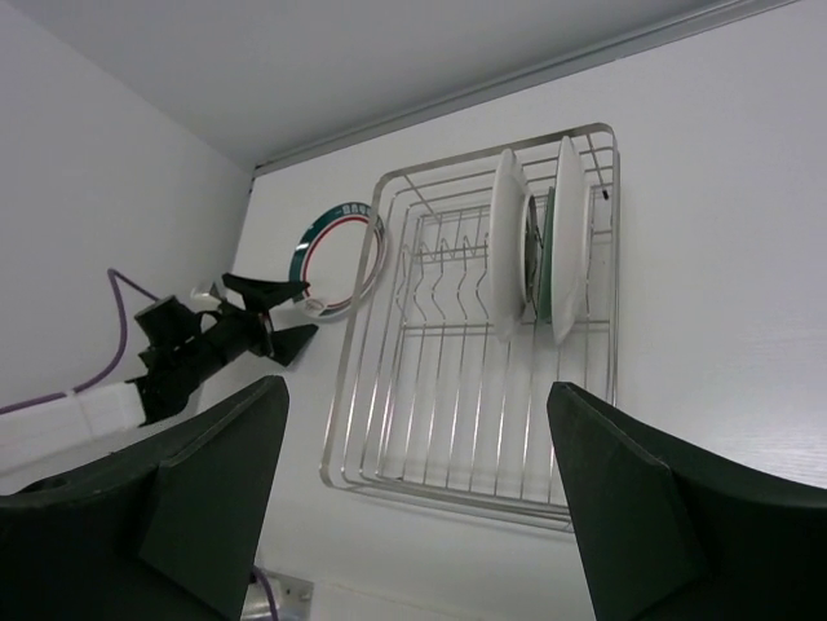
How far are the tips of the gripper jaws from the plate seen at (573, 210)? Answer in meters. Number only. 0.318
